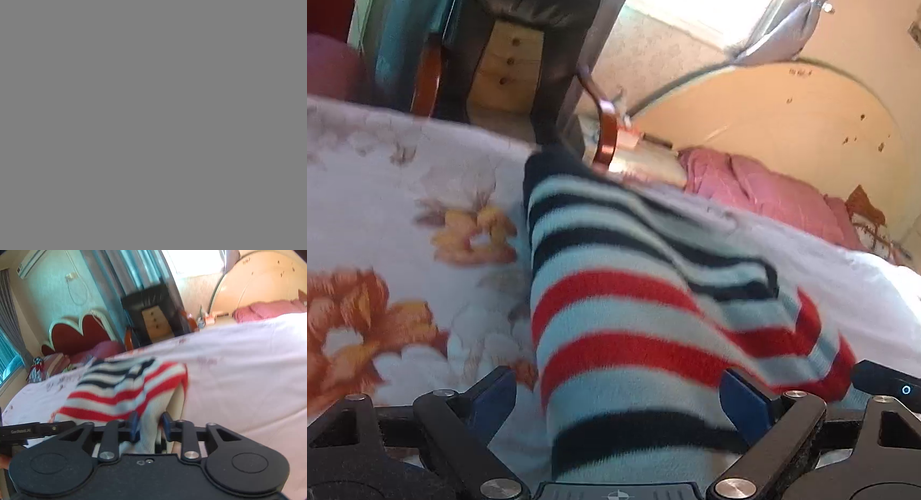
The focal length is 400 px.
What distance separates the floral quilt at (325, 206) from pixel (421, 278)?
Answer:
Around 9.1 cm.
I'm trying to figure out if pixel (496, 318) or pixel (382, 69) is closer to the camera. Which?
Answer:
Pixel (496, 318).
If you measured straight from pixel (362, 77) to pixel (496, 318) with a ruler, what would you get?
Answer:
Around 142.9 cm.
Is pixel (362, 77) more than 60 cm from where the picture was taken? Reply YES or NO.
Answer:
YES.
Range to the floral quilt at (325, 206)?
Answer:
Around 21.4 cm.
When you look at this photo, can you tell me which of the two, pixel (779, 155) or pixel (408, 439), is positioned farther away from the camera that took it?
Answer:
Pixel (779, 155).
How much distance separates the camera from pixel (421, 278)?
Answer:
Around 21.3 cm.
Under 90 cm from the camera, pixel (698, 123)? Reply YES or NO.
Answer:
NO.
